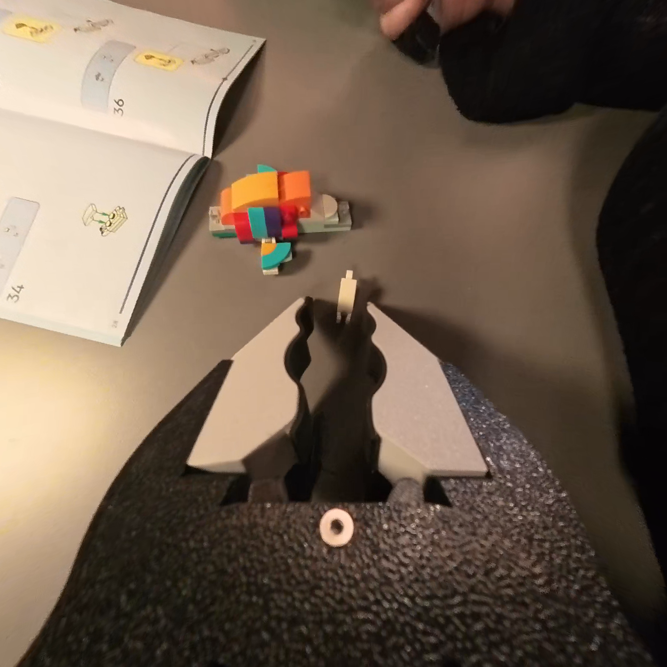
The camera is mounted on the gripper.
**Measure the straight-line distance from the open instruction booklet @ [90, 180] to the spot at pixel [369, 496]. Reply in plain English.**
Around 22.5 cm, point to point.

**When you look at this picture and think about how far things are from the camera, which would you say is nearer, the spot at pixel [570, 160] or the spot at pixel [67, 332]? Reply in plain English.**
I'd say the spot at pixel [67, 332].

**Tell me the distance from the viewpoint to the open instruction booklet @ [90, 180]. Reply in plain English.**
Somewhere near 15.9 cm.

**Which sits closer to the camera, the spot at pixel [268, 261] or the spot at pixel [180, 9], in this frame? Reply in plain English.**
The spot at pixel [268, 261] sits closer.

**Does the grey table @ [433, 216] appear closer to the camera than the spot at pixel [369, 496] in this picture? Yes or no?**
No.

